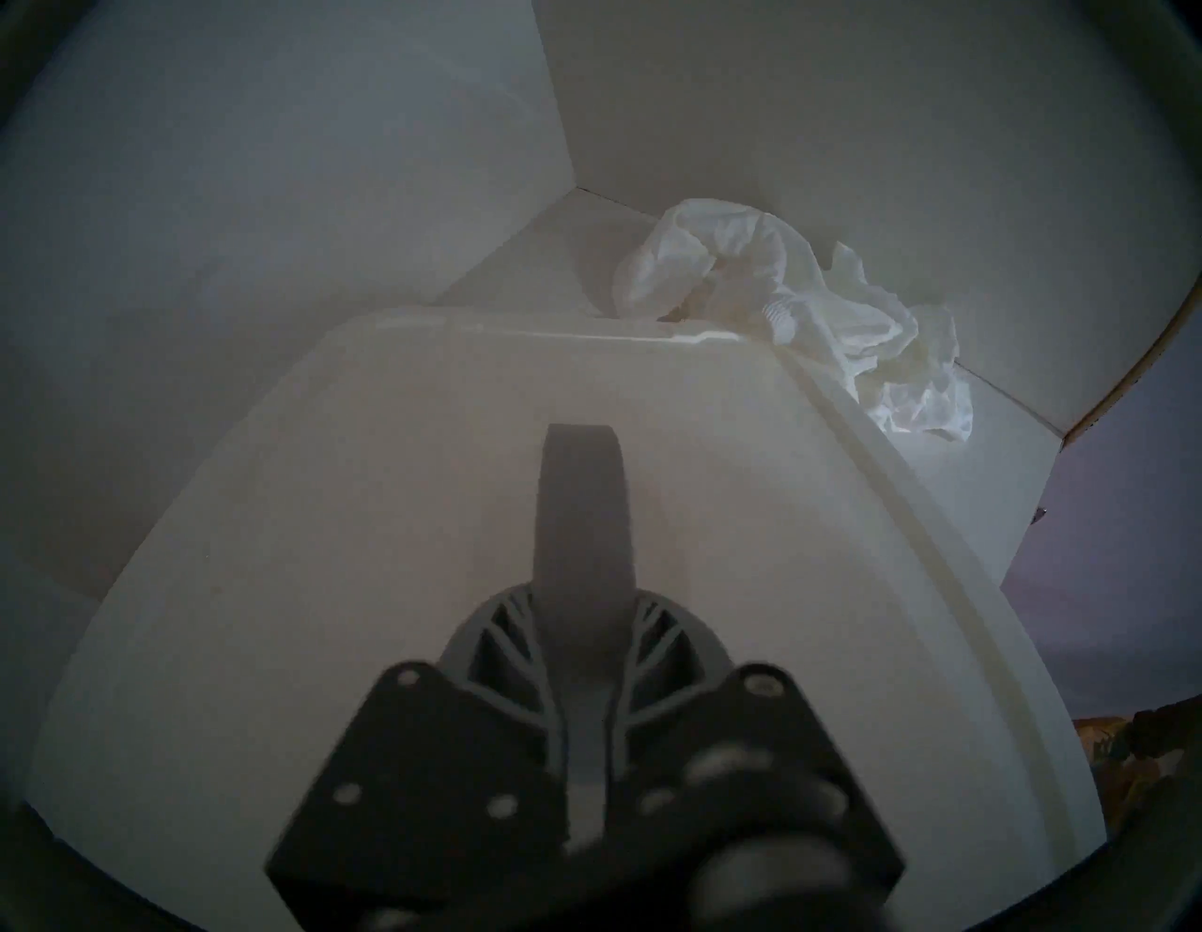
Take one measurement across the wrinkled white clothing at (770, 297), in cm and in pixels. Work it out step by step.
Real size ≈ 26.1 cm
Edges: (643, 242), (957, 377)
Apparent size = √((957 - 643)² + (377 - 242)²) = 342 px
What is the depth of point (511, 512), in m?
0.180
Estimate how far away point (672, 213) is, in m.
0.336
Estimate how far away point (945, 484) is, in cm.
28.1
